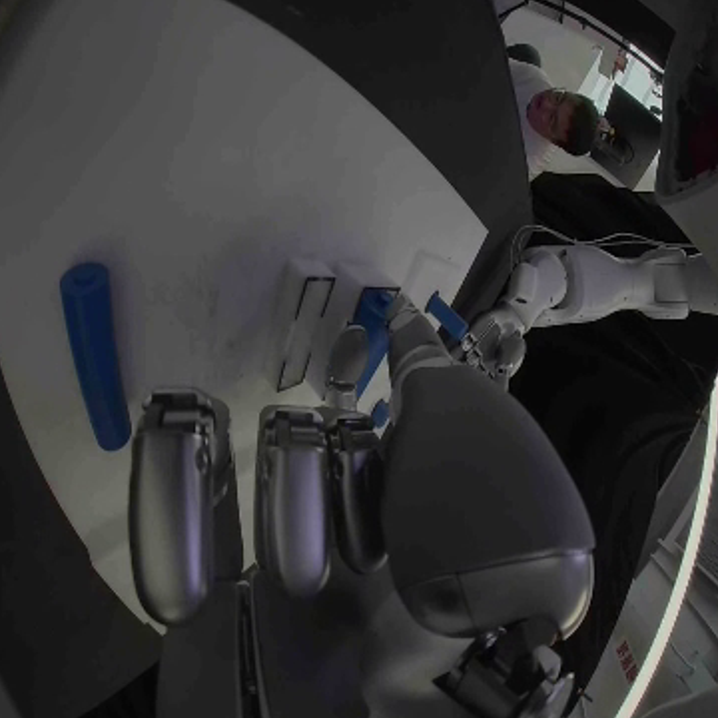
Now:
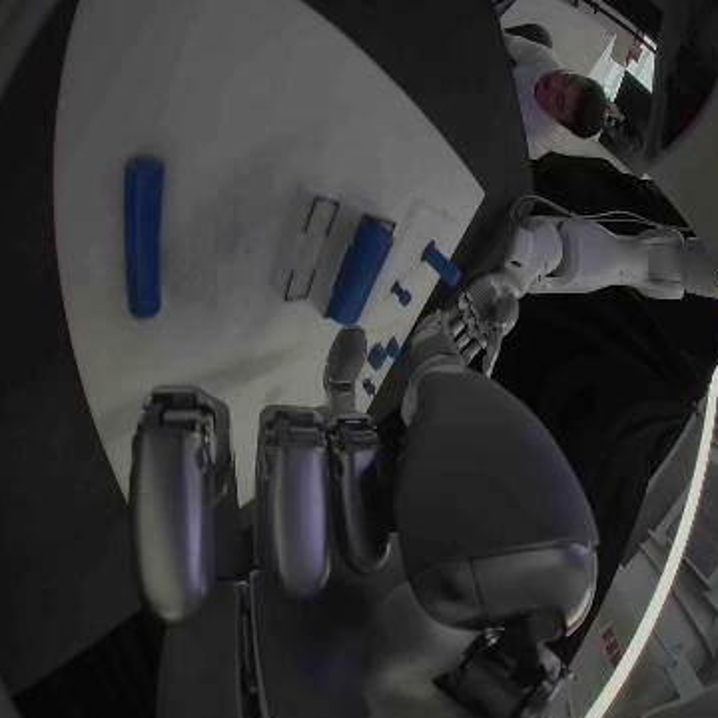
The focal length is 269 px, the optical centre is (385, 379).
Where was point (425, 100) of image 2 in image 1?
[428, 142]
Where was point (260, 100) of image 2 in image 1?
[229, 165]
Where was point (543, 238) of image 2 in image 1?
[547, 271]
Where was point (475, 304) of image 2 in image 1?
[480, 344]
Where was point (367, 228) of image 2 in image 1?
[369, 301]
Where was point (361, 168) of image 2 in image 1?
[359, 229]
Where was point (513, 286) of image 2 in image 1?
[518, 322]
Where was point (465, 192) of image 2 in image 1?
[468, 233]
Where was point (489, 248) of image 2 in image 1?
[490, 281]
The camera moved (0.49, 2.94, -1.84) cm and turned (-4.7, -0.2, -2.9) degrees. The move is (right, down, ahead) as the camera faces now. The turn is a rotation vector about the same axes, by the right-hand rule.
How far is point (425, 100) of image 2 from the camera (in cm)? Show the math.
Match in image 1: (428, 142)
Lens distortion: too large to triangulate
Depth ≈ 14.5 cm
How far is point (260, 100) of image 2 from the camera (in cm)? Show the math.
Match in image 1: (229, 165)
Lens distortion: too large to triangulate
Depth ≈ 8.0 cm
